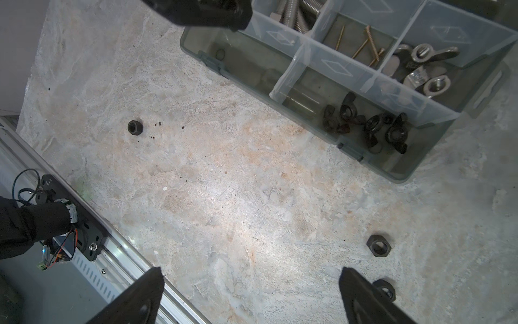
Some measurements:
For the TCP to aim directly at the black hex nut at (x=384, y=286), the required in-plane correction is 16 cm right and 12 cm down.
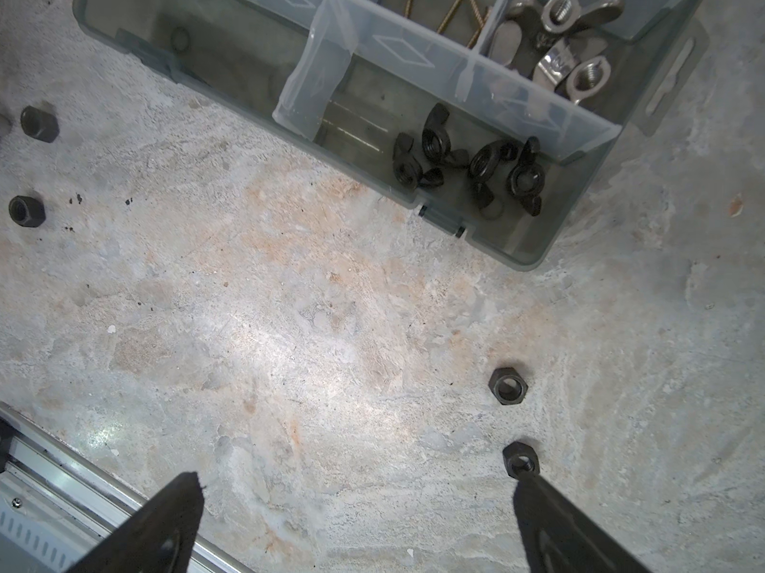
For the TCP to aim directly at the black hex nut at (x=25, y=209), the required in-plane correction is 26 cm left and 4 cm up.
